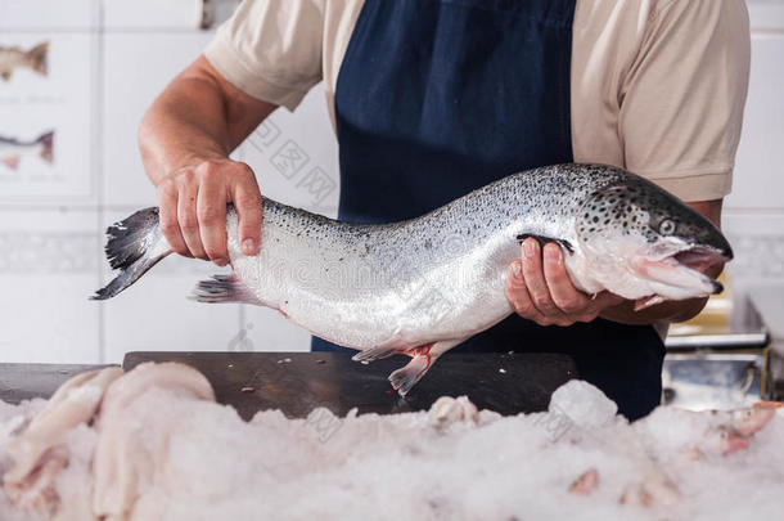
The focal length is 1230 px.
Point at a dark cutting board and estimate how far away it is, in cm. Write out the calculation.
Location: (369, 382)
Edge pixels: (122, 363), (570, 378)
Size in the image = √((570 - 122)² + (378 - 363)²) = 448 px
Actual size ≈ 50.2 cm
Distance = focal length × actual size / size in the image = 1230 × 50.2 / 448 = 137.8 cm
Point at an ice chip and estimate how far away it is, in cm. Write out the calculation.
Location: (582, 404)
Edge pixels: (553, 394), (614, 414)
Size in the image = √((614 - 553)² + (414 - 394)²) = 64 px
Actual size ≈ 6.0 cm
Distance = focal length × actual size / size in the image = 1230 × 6.0 / 64 = 115.3 cm
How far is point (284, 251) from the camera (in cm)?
140.6
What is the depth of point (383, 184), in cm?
165.6
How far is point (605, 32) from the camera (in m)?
1.490
